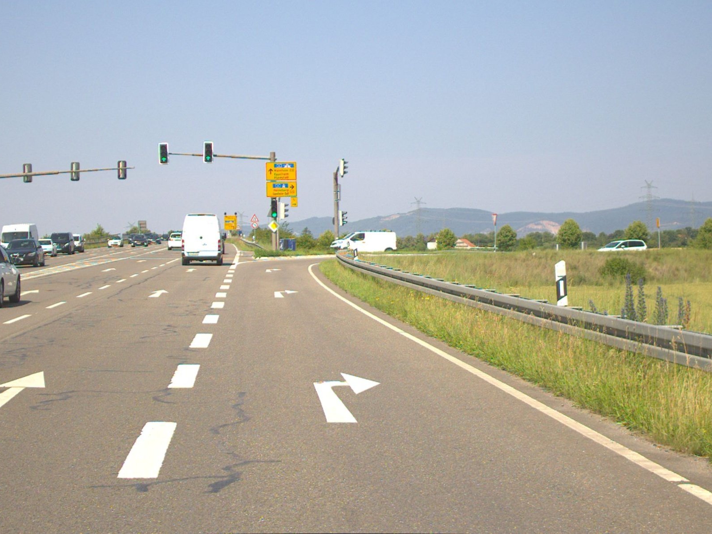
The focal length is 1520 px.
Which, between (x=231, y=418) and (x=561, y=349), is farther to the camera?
(x=561, y=349)

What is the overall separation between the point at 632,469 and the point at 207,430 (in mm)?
3504

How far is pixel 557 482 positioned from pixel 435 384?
22.1ft

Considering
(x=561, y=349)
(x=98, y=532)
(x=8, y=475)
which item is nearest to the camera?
(x=98, y=532)

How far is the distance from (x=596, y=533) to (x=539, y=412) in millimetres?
5722

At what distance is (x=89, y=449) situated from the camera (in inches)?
439

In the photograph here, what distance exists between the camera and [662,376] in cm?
1263

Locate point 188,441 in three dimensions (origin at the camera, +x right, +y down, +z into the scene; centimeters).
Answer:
(-127, 132, 1159)

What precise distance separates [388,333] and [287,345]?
327 centimetres

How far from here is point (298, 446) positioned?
11.4m

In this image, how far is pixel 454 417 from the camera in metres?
13.4

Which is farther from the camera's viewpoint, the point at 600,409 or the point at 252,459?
the point at 600,409

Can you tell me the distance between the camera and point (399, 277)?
37684 mm

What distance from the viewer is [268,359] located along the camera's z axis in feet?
63.6

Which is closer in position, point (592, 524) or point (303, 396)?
point (592, 524)

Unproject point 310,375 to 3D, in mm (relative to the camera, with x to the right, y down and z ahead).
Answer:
(-516, 1230, 17374)

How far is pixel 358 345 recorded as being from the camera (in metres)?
22.2

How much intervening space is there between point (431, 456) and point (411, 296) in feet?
70.3

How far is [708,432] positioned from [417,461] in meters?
2.09

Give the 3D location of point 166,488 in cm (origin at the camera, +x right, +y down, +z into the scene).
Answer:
(-120, 139, 959)

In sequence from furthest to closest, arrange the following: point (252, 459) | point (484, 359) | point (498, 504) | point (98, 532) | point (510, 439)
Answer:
point (484, 359) → point (510, 439) → point (252, 459) → point (498, 504) → point (98, 532)

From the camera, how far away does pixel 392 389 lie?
627 inches

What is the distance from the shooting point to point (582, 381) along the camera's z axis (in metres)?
14.8
